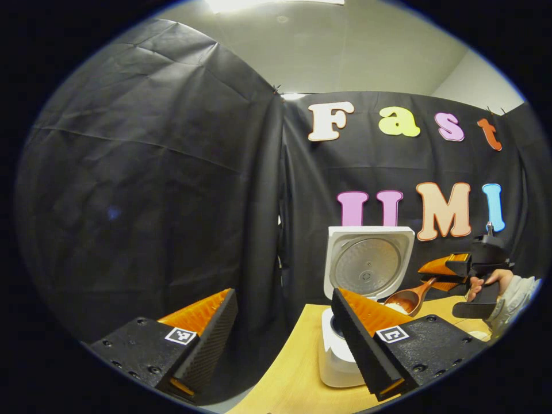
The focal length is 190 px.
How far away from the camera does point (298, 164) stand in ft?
2.98

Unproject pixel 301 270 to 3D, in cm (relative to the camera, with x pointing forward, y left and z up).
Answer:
(81.0, -11.8, -33.9)

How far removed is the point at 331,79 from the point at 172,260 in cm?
189.4

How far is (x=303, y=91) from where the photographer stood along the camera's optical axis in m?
1.22

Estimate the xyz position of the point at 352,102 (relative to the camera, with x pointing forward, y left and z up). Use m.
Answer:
(0.855, -0.442, 0.705)

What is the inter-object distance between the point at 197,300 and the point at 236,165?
506 millimetres

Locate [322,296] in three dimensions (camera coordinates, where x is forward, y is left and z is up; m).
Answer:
(0.748, -0.216, -0.480)

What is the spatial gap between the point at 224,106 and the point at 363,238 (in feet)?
2.08

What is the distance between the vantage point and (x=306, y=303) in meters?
0.72

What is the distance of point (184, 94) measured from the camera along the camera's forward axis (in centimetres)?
36.7

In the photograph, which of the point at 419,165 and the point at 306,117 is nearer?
the point at 419,165

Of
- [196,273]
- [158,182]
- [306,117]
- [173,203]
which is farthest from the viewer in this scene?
[306,117]

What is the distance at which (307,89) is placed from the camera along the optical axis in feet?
4.05

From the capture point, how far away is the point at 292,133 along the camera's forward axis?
3.185 feet

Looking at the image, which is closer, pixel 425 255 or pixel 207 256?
pixel 207 256

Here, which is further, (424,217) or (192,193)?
(424,217)

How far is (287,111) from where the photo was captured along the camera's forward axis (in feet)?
3.37

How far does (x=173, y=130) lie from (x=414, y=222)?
37.70 inches

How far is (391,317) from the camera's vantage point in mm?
79

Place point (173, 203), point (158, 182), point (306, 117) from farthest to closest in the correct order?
point (306, 117)
point (173, 203)
point (158, 182)

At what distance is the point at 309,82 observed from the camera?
4.339 feet

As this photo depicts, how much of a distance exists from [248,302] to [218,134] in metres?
0.73

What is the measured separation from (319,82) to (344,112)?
2.671 ft
